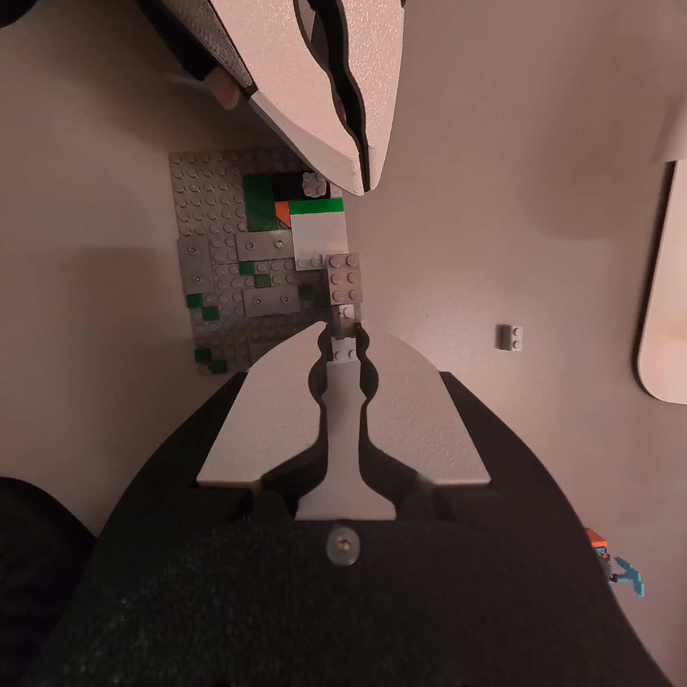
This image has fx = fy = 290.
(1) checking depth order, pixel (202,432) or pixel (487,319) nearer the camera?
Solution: Pixel (202,432)
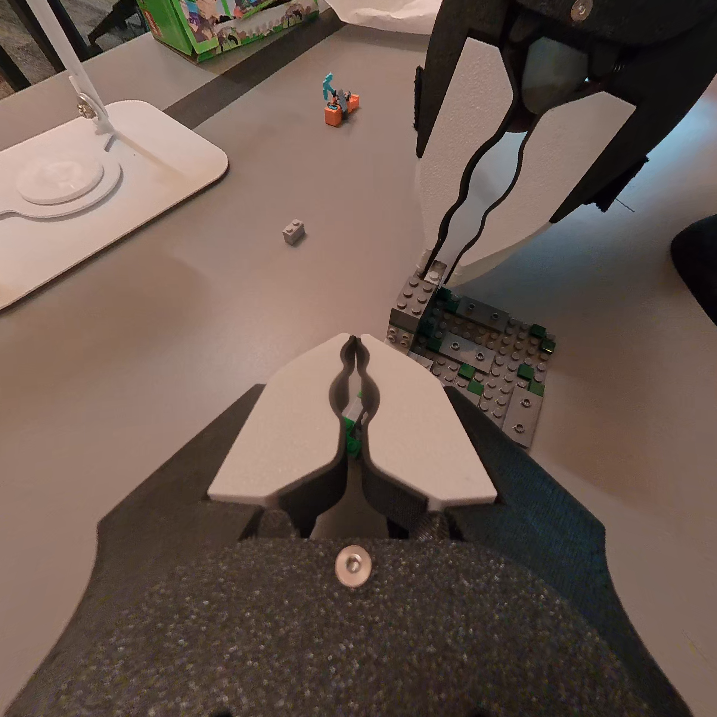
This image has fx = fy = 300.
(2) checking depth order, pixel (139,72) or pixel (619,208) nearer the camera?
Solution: Pixel (619,208)
